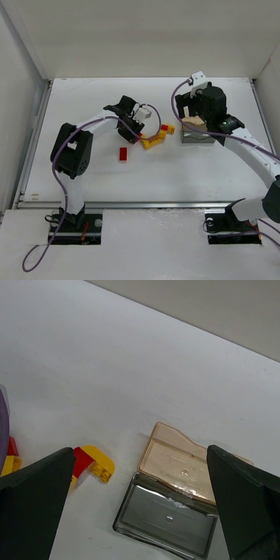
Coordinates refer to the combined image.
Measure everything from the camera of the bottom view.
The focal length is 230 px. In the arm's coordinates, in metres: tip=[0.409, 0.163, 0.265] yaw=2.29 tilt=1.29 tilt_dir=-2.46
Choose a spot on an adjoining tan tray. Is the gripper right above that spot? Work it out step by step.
Adjoining tan tray: at (179, 464)
Spot straight below the gripper: (124, 493)
Gap right in the image: about 0.092 m
Gap up in the image: about 0.049 m
Image right, in the arm's axes = (cos(yaw), sin(yaw)) = (cos(2.29), sin(2.29)) = (-0.659, 0.752)
Image up, in the arm's axes = (-sin(yaw), cos(yaw)) = (-0.752, -0.659)
Move = gap right * image right + gap up * image up = 0.092 * (-0.659, 0.752) + 0.049 * (-0.752, -0.659) = (-0.097, 0.037) m
Target = tip + move = (0.409, 0.163) + (-0.097, 0.037) = (0.312, 0.200) m
Distance to move = sqrt((-0.097)^2 + 0.037^2) = 0.104 m
Lined up (within 0.02 m)? 0.104 >= 0.02, so no
